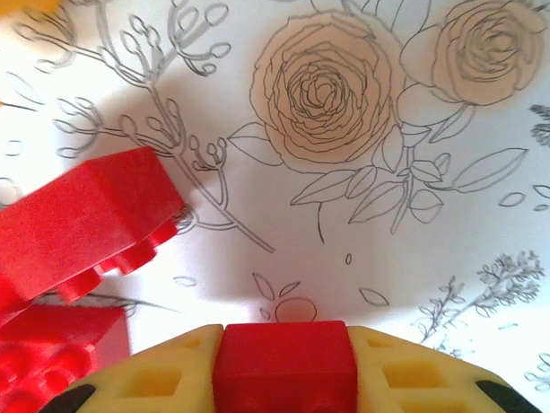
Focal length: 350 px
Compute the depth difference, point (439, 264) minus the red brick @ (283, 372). about 3.1 cm
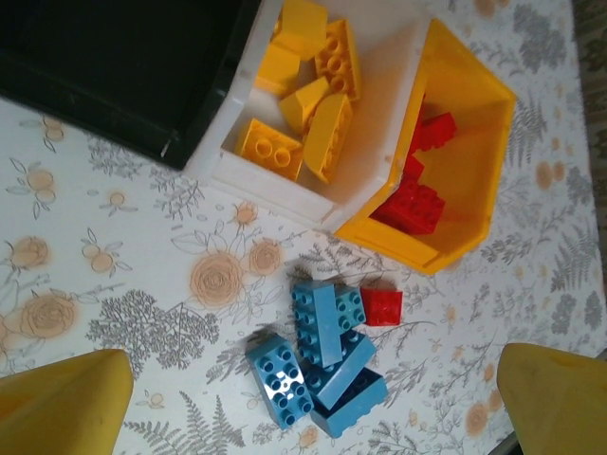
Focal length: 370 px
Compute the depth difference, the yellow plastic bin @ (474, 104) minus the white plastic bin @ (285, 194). about 8.7 cm
